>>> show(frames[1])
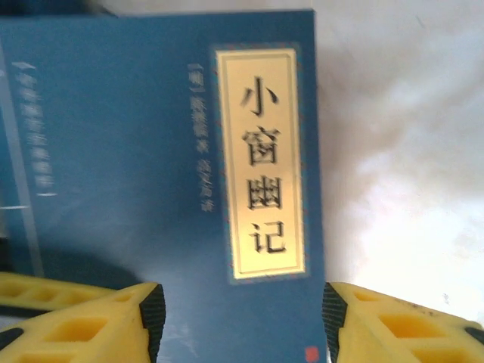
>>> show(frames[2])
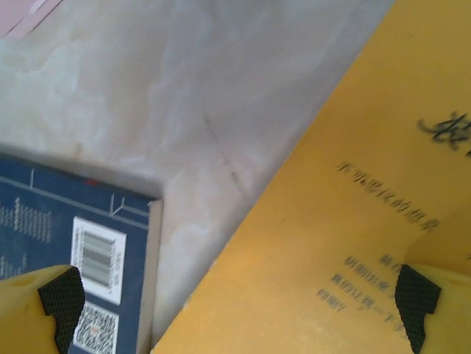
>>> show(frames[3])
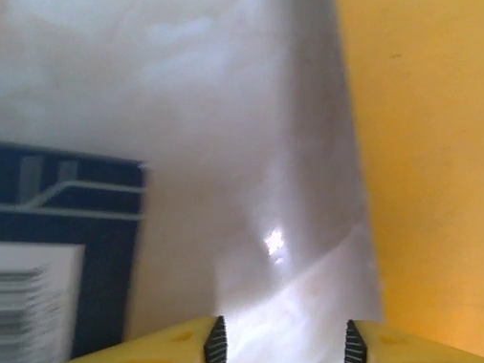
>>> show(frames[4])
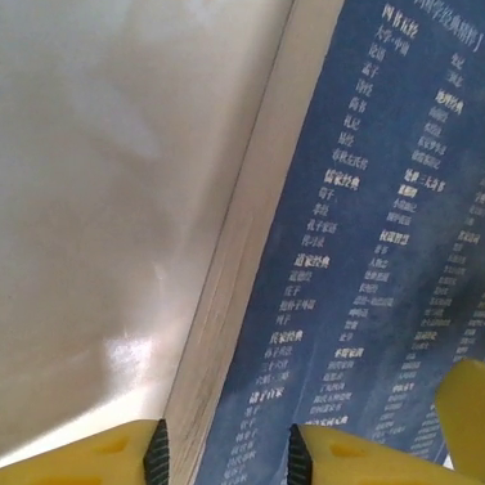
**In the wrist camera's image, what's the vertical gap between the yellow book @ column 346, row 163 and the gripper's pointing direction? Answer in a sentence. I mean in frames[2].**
The TCP, moving up or down in the tool frame to center on the yellow book @ column 346, row 163, needs to go 1.1 in up.

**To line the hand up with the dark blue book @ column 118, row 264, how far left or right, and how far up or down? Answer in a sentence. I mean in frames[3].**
The gripper is lined up with the dark blue book @ column 118, row 264 once it moves 1.4 in left and 1.0 in up.

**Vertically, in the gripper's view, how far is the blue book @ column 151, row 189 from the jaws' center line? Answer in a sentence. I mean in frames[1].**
In the gripper frame, the blue book @ column 151, row 189's up/down displacement from the approach line is 0.9 in up.

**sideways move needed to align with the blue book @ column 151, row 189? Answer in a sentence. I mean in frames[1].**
Seen from the wrist camera, the blue book @ column 151, row 189 is offset from the fingertips by 1.3 in left.

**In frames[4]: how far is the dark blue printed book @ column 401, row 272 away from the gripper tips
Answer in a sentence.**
The straight-line distance between the gripper tips and the dark blue printed book @ column 401, row 272 is 2.4 in.

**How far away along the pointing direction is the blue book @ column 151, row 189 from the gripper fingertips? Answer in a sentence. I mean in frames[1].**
The approach-axis offset between the TCP and the blue book @ column 151, row 189 is 1.2 in.

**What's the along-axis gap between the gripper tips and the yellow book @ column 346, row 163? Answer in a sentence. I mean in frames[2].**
Along the gripper's pointing direction, the yellow book @ column 346, row 163 lies ahead of the fingertips by 0.7 in.

